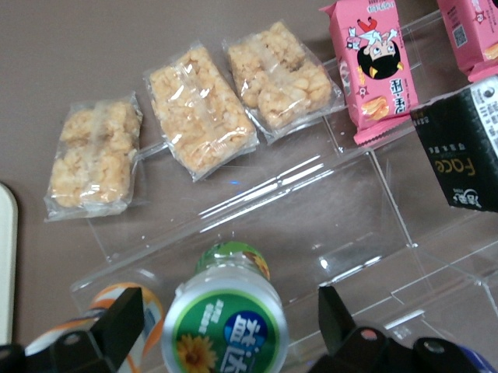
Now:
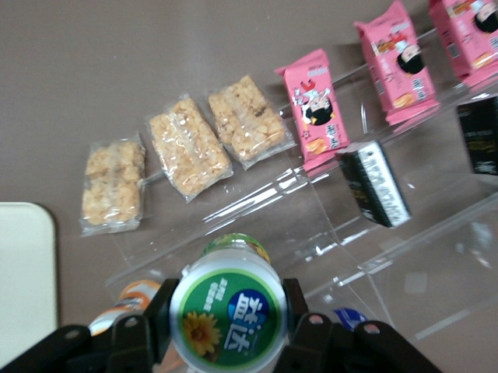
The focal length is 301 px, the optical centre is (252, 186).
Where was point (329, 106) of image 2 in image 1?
[395, 53]
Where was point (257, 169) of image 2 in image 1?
[287, 147]
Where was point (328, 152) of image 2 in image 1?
[389, 120]
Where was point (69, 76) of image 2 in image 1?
[51, 19]
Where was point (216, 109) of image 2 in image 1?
[238, 61]
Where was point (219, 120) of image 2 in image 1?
[241, 74]
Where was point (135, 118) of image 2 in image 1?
[132, 75]
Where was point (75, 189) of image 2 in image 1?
[48, 164]
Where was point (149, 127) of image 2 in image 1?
[149, 83]
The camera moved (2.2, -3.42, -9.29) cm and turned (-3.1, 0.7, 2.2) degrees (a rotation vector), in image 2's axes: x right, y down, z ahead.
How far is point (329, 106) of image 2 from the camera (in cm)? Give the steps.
Same point in image 1: (395, 53)
Lens distortion: small
Corrected for the turn = (395, 53) rotated by (3.1, -0.7, -2.2) degrees = (389, 28)
Parallax in y = 28 − 106 = -78 px
Pixels from centre = 28 − 186 = -158 px
Depth = (focal length × move down − pixels from centre × move ahead) / parallax = (301 × (-3.42) − (-158) × (-9.29)) / (-78) = (-1029.42 − 1467.82) / (-78) = -2497.24 / (-78) = 32.0 cm
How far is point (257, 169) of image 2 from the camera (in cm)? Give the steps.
Same point in image 1: (287, 147)
Lens distortion: small
Corrected for the turn = (287, 147) rotated by (3.1, -0.7, -2.2) degrees = (282, 129)
Parallax in y = 129 − 169 = -40 px
Pixels from centre = 129 − 186 = -57 px
Depth = (focal length × move down − pixels from centre × move ahead) / parallax = (301 × (-3.42) − (-57) × (-9.29)) / (-40) = (-1029.42 − 529.53) / (-40) = -1558.95 / (-40) = 39.0 cm
